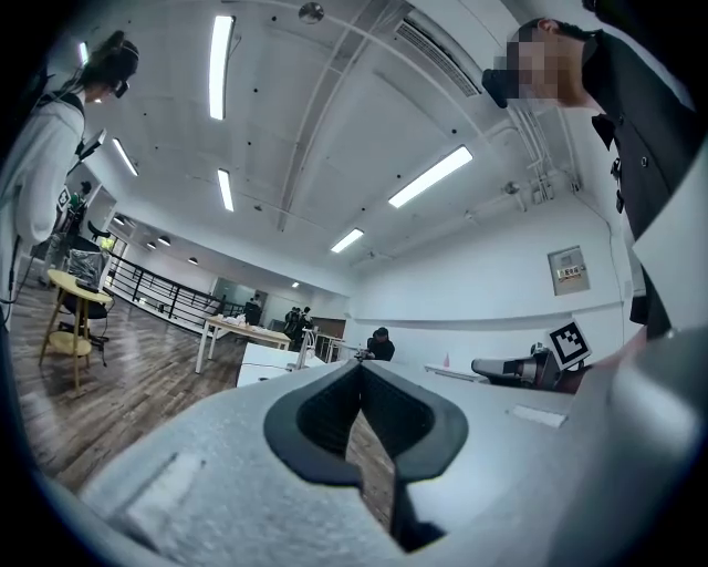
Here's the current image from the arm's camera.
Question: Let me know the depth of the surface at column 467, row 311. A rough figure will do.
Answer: 2.3 m

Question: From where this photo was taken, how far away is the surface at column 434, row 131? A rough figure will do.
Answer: 1.6 m

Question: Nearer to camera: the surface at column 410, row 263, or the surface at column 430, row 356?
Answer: the surface at column 430, row 356

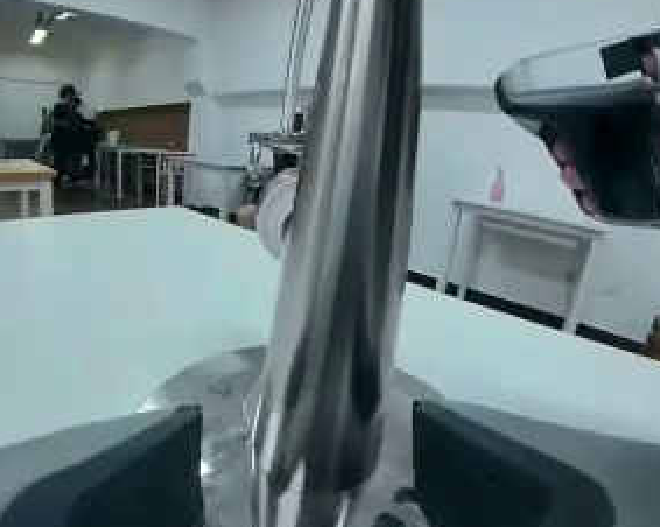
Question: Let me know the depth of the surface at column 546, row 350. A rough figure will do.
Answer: 0.3 m

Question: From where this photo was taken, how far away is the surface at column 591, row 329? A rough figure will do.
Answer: 2.0 m

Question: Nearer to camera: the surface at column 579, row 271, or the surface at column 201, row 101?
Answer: the surface at column 579, row 271

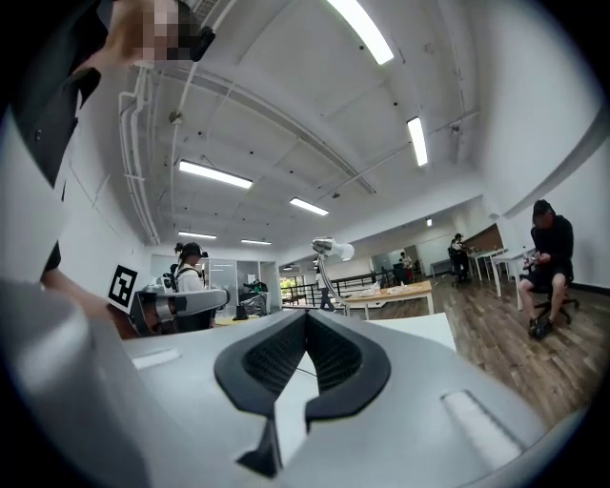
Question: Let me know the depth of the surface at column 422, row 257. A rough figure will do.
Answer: 4.7 m

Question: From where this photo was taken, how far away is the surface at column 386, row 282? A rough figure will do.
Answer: 4.7 m

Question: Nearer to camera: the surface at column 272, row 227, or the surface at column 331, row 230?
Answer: the surface at column 331, row 230

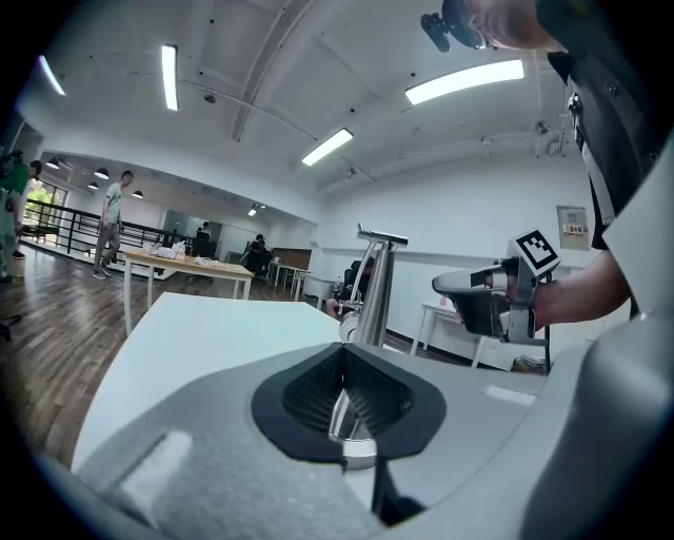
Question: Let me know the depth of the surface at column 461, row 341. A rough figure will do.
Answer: 1.8 m

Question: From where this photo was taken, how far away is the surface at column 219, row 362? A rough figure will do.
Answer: 0.2 m

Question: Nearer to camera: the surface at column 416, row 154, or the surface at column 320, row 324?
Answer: the surface at column 320, row 324

